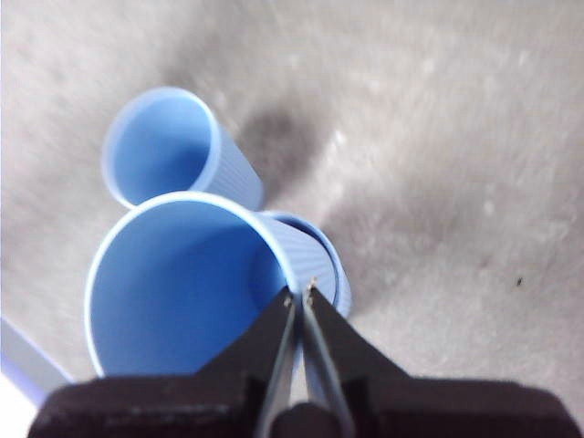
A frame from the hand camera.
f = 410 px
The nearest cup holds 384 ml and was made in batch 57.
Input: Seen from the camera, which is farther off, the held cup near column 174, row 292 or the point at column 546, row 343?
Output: point at column 546, row 343
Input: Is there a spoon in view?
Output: No, there is no spoon in view.
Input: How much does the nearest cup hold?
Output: The nearest cup holds 384 ml.
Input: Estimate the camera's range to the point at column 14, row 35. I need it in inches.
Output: 20.0
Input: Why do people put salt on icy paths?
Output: Salt lowers the freezing point of water, which helps the ice melt.
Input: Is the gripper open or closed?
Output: The gripper is closed.
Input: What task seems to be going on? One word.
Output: Stacking
